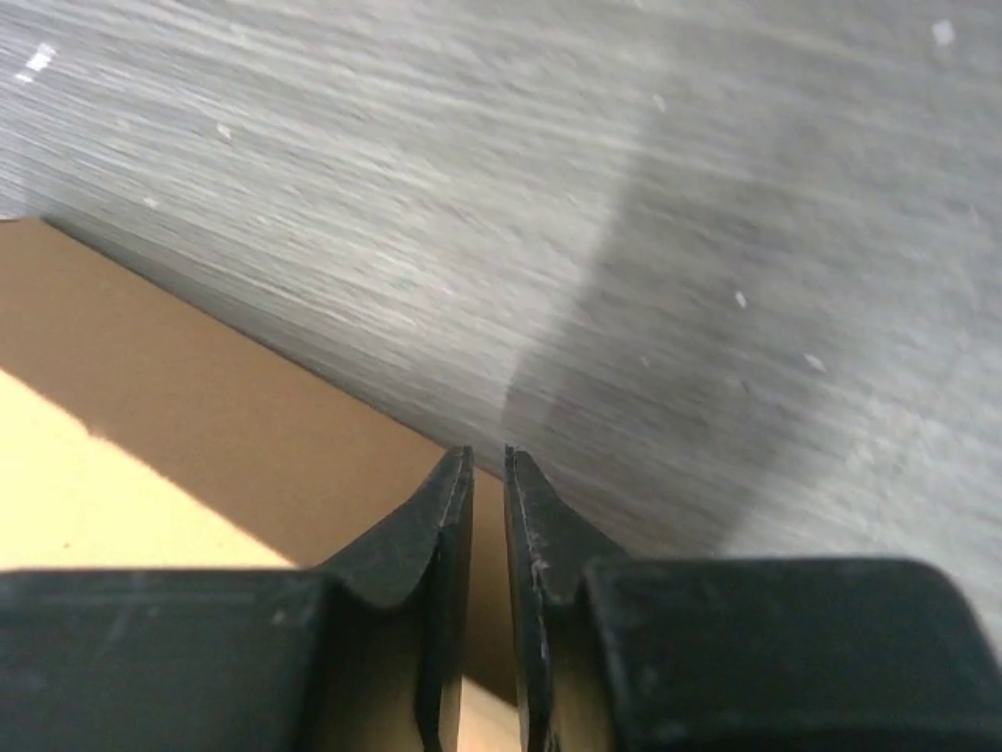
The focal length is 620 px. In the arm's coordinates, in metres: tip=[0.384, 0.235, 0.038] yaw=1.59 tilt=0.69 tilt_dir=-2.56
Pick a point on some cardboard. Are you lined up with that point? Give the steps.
Cardboard: at (165, 442)
Where the gripper would land if lowered straight down: (521, 421)
Offset right in the picture ≈ -0.074 m
Offset up in the picture ≈ 0.002 m
Picture right, in the arm's axes = (cos(yaw), sin(yaw)) = (cos(1.59), sin(1.59)) = (-0.019, 1.000)
Picture up, in the arm's axes = (-sin(yaw), cos(yaw)) = (-1.000, -0.019)
Move = offset right × picture right + offset up × picture up = -0.074 × (-0.019, 1.000) + 0.002 × (-1.000, -0.019) = (-0.001, -0.074) m
New position = tip + move = (0.384, 0.235) + (-0.001, -0.074) = (0.383, 0.161) m
Length of the move = √((-0.001)² + (-0.074)²) = 0.074 m
Lined up (within 0.02 m)? 0.074 ≥ 0.02, so no
